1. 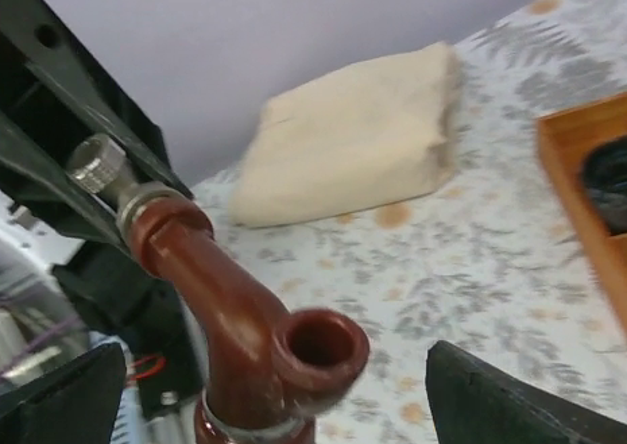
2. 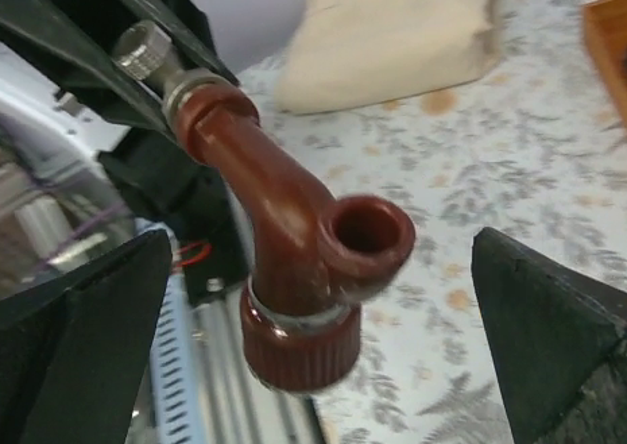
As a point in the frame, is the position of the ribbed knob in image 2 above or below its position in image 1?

above

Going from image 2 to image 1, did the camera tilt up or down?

up

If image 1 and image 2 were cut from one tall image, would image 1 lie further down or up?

up

